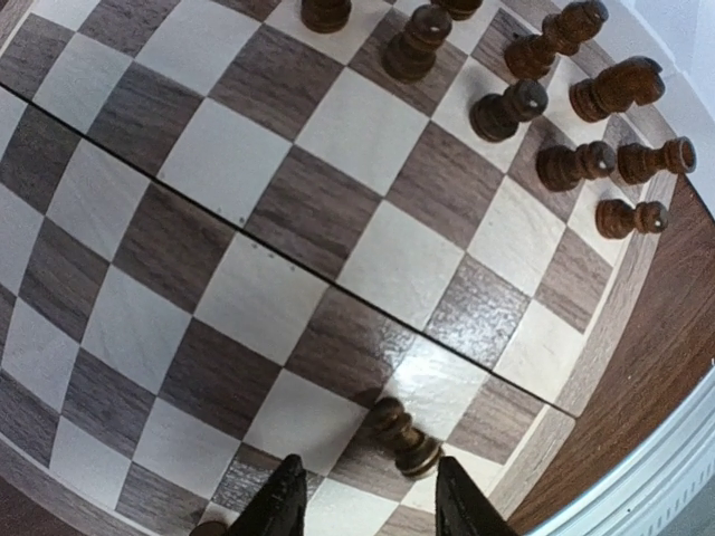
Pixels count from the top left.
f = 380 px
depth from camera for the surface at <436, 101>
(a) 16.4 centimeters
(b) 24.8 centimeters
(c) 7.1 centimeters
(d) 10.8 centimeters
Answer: d
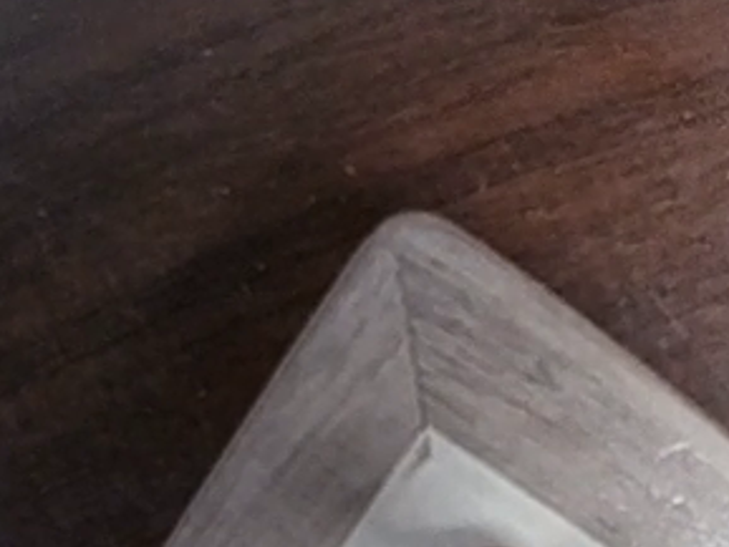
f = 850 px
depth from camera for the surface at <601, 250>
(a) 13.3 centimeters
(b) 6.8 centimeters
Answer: a
